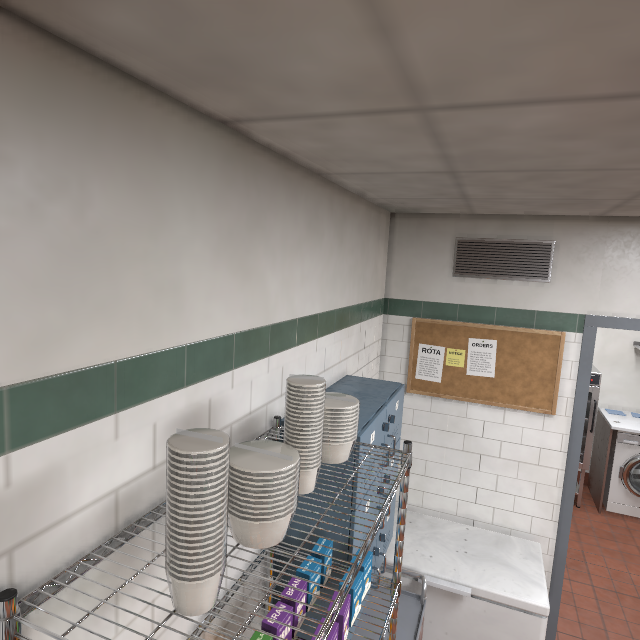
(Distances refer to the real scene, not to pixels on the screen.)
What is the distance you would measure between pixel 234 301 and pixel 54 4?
0.711 meters

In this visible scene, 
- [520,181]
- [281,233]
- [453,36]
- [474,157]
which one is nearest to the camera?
[453,36]

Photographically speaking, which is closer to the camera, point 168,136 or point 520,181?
point 168,136

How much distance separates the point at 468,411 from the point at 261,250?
6.011ft

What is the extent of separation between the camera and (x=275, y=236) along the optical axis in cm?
136.7

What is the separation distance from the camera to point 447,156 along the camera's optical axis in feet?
4.133

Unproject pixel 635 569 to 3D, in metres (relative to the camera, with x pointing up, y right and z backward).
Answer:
(-1.989, 2.515, -3.671)

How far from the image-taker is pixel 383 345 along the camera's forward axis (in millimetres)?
2784

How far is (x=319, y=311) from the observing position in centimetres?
176.8

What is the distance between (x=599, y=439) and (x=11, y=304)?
5.445 m

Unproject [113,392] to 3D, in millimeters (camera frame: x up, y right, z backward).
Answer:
(-131, -374, -833)

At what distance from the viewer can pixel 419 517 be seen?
2681mm

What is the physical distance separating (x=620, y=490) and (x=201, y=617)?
468.2 cm

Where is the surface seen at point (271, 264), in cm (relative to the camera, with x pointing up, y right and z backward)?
(16.4, -14.3, -136.1)

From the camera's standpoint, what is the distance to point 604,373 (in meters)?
4.919

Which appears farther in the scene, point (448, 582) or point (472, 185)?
point (448, 582)

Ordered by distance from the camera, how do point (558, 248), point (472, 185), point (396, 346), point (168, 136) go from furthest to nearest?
point (396, 346) → point (558, 248) → point (472, 185) → point (168, 136)

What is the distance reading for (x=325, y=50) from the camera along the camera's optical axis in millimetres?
666

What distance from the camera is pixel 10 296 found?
2.104 feet

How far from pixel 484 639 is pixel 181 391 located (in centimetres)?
204.5

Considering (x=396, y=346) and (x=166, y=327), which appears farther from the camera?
(x=396, y=346)

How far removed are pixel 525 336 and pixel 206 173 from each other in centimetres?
203.1

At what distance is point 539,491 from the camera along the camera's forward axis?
254.4 cm
